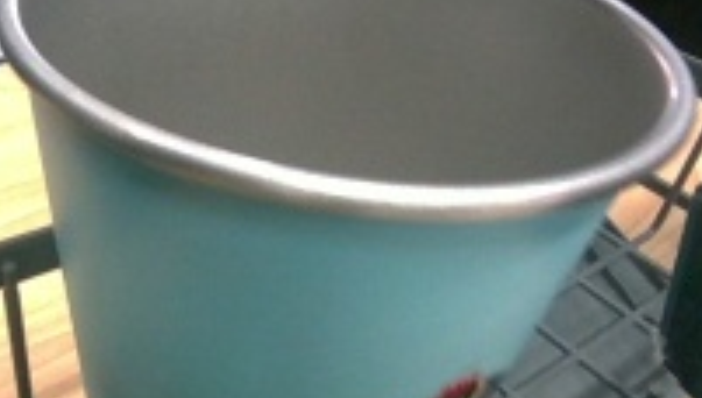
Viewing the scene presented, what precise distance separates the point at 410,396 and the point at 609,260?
19.5 centimetres

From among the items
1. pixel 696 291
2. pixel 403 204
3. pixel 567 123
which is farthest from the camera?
pixel 567 123

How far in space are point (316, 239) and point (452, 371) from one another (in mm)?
32

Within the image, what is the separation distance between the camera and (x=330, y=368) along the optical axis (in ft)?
0.281

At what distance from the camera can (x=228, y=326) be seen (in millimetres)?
82

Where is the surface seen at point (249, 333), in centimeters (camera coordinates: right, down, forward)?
(-1.1, 1.5, 8.2)

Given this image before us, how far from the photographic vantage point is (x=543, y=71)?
0.409ft

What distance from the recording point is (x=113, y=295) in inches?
3.53

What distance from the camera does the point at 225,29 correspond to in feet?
0.438

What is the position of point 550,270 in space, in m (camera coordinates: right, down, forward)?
(0.021, 0.008, 0.088)

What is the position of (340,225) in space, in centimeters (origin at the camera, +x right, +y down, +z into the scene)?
(-0.1, 0.2, 6.9)

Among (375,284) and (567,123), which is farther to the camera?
(567,123)

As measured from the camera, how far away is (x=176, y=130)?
5.38 inches

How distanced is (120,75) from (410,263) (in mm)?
69

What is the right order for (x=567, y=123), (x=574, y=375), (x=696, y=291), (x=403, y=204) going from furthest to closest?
(x=574, y=375)
(x=567, y=123)
(x=696, y=291)
(x=403, y=204)

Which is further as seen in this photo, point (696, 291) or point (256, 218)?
point (696, 291)

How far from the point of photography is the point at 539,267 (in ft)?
0.280

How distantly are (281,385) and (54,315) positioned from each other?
19.1cm

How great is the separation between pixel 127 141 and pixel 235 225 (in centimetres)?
1.3

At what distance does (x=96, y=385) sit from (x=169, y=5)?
63 millimetres

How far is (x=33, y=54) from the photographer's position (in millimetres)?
75

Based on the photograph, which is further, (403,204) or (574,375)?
(574,375)

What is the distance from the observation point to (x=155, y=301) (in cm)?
8.5
